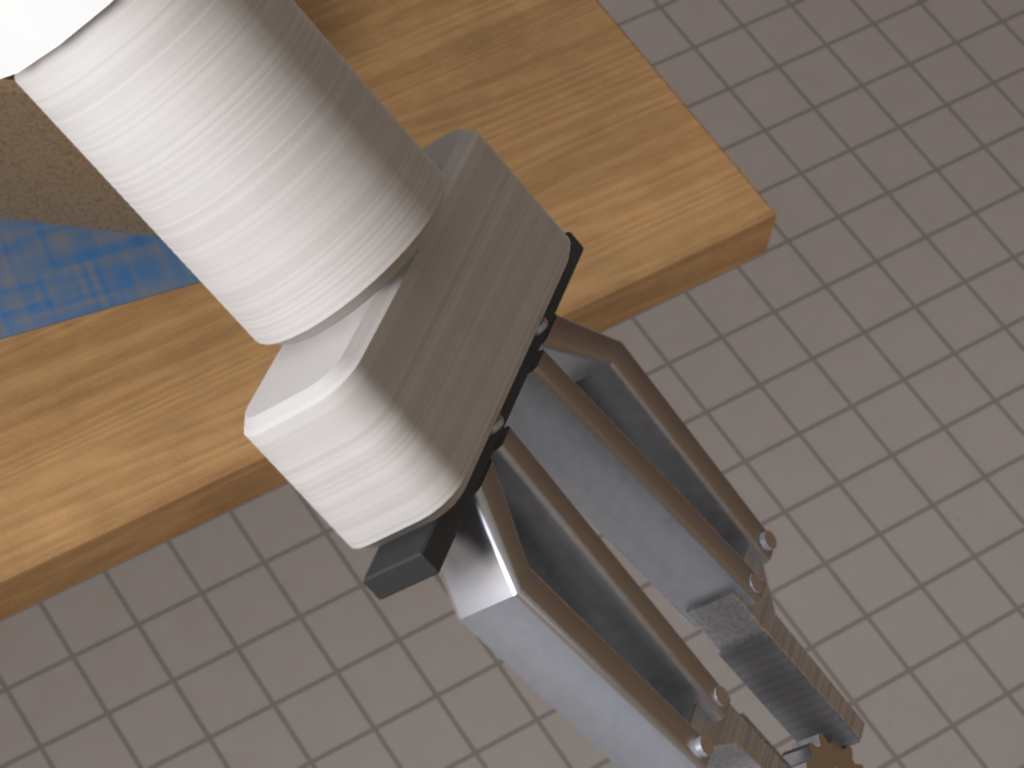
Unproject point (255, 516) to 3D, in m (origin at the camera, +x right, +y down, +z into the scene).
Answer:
(-0.192, 0.099, 1.975)

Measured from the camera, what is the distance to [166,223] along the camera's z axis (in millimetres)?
522

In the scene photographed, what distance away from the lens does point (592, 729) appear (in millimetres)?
555

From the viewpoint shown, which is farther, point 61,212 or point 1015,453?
point 1015,453

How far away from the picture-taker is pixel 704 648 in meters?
1.95

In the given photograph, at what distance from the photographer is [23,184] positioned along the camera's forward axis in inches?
38.66

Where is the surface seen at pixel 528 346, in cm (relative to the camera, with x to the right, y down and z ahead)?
(0.3, -0.8, 55.7)

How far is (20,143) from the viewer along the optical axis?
0.96 m

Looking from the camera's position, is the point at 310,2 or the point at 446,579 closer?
the point at 446,579

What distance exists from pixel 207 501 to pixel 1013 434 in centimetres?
123.9

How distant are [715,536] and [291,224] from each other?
0.13 m

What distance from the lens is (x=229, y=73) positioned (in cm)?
50.5

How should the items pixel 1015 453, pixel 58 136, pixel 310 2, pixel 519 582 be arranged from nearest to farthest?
pixel 519 582
pixel 58 136
pixel 310 2
pixel 1015 453

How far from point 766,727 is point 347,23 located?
967 mm

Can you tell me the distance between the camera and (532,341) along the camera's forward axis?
569 mm

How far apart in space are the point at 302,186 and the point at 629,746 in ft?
0.46

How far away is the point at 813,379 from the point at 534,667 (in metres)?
1.57

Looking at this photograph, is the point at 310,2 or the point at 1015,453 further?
the point at 1015,453

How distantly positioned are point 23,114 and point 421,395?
0.47 meters

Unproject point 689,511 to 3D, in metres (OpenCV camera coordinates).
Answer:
(0.040, 0.028, 0.587)

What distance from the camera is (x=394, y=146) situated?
527mm

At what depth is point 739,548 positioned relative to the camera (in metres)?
0.61

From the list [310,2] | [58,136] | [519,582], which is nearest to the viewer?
[519,582]
